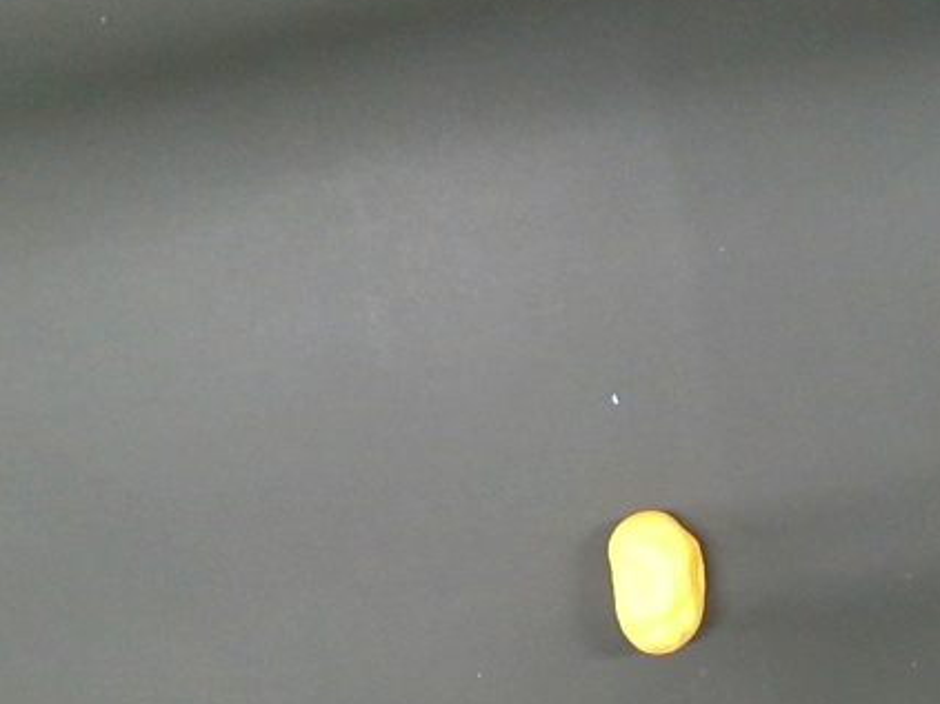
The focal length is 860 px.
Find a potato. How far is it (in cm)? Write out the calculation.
Position in the image: (656, 580)
Opposite edges: (649, 509), (670, 654)
Apparent size = sqrt((670 - 649)**2 + (654 - 509)**2) = 147 px
Real size ~ 9.5 cm
Distance = focal length * real size / apparent size = 860 * 9.5 / 147 = 55.6 cm
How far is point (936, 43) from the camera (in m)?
0.540
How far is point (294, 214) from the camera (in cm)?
57.7
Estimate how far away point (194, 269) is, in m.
0.586
